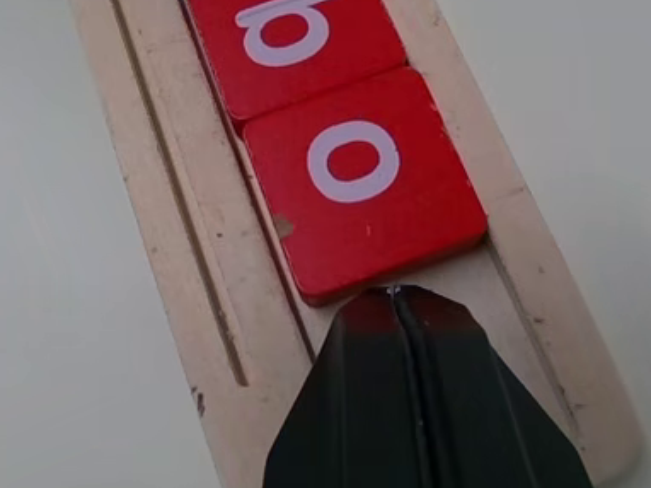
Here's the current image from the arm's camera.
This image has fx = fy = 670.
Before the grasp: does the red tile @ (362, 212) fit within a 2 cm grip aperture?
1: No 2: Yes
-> 1
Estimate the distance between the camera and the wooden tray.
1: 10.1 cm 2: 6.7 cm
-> 1
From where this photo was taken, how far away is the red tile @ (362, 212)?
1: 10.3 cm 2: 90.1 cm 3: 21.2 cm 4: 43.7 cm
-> 1
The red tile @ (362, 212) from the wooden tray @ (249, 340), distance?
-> 2.6 cm.
